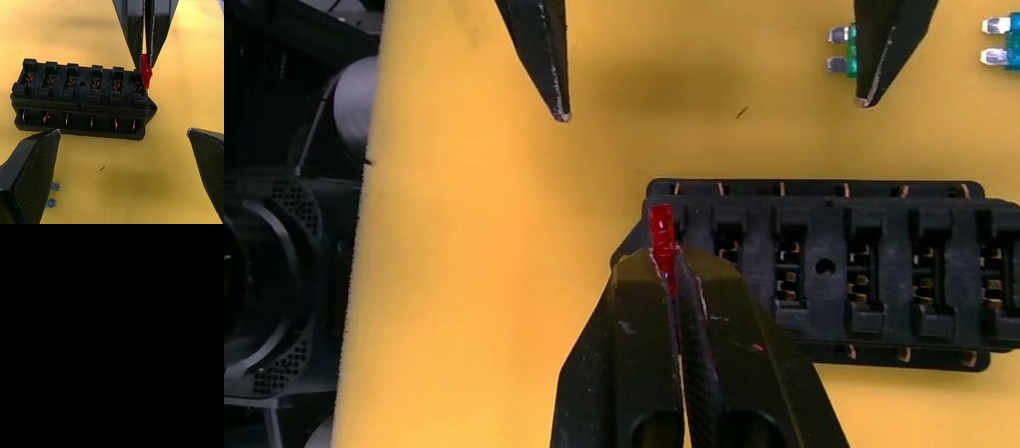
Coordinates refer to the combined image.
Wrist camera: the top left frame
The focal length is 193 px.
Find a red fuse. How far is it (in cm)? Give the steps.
Position in the image: (146, 72)
Edges: (145, 53), (148, 89)
Size in pixels = √((148 − 145)² + (89 − 53)²) = 36 px
Real size ≈ 2.3 cm
Depth = focal length × real size ÷ size in pixels = 193 × 2.3 ÷ 36 = 12.3 cm
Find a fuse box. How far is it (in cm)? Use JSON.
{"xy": [82, 99], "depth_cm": 12.9}
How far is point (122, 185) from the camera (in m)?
0.123
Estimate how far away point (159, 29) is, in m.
0.097
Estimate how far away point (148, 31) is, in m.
0.101
